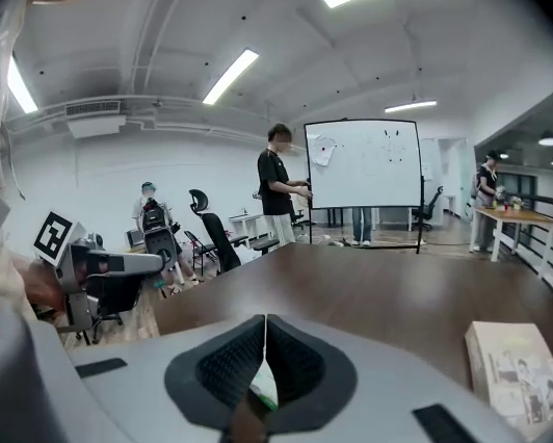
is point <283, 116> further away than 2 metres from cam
yes
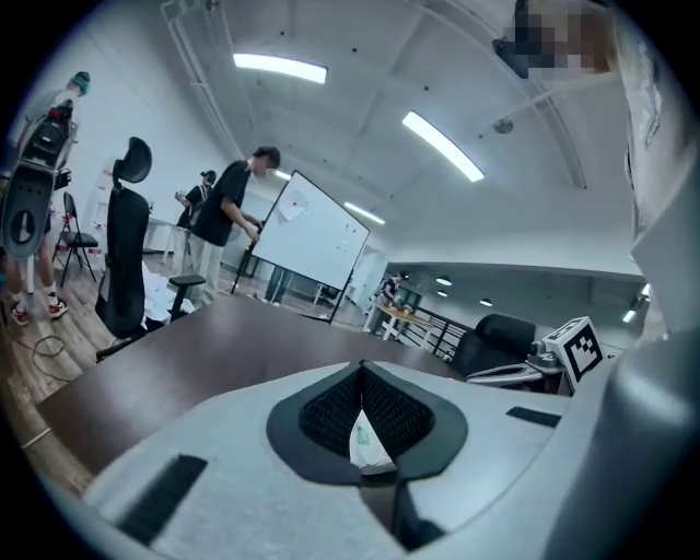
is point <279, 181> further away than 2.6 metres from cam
yes
